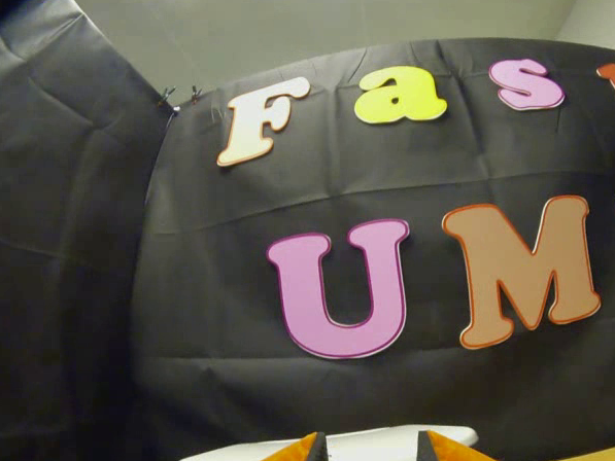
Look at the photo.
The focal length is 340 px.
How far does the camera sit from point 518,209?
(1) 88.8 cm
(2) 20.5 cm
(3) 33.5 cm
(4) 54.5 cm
4
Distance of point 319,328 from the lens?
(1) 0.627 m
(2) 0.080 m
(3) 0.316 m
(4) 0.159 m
1
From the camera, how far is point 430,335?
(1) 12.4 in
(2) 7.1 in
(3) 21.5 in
3
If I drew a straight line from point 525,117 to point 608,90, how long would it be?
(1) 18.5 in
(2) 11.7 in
2
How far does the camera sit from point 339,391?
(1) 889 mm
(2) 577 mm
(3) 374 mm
2
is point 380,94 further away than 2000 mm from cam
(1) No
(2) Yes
1
